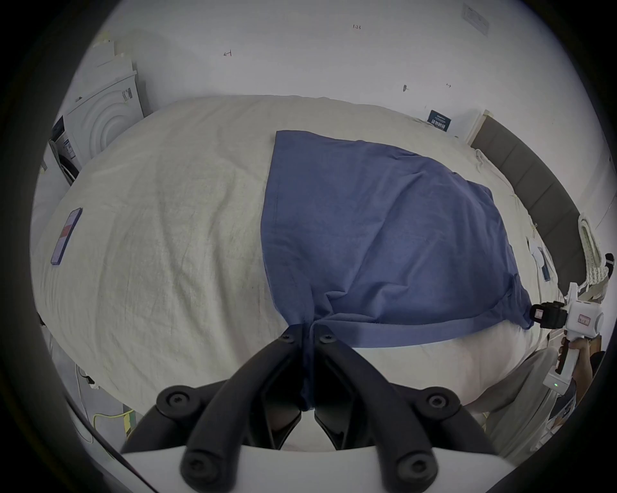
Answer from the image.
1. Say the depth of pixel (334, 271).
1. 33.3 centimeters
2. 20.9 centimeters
2
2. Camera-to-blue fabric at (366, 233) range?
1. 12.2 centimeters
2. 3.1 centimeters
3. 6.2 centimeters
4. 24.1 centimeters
4
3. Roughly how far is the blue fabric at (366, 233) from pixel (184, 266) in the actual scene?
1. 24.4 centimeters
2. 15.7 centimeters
1
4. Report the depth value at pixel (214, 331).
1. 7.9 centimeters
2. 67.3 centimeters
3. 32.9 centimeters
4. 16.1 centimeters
4
